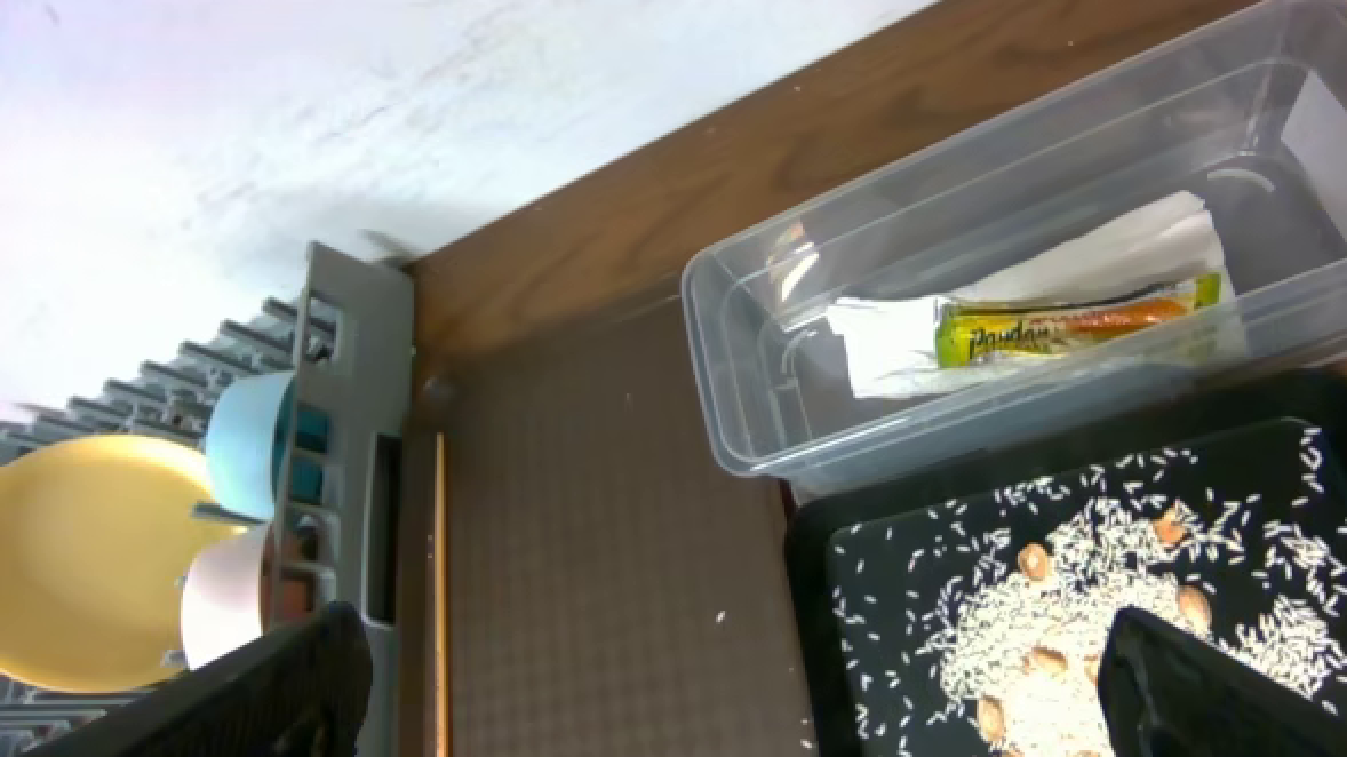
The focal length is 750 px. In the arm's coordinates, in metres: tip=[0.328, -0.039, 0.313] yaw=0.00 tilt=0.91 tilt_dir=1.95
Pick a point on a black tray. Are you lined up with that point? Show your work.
Black tray: pixel (1313, 399)
Where the gripper would land if it went straight down: (1011, 697)
Gap right in the image ~ 0.150 m
Gap up in the image ~ 0.127 m
Image right, in the arm's axes = (cos(yaw), sin(yaw)) = (cos(0.00), sin(0.00)) = (1.000, 0.000)
Image up, in the arm's axes = (-sin(yaw), cos(yaw)) = (0.000, 1.000)
Move = gap right * image right + gap up * image up = 0.150 * (1.000, 0.000) + 0.127 * (0.000, 1.000) = (0.150, 0.127) m
Goal = tip + move = (0.328, -0.039) + (0.150, 0.127) = (0.478, 0.088) m
Distance to move = sqrt(0.150**2 + 0.127**2) = 0.197 m
Lined up (within 0.02 m)? 0.197 >= 0.02, so no
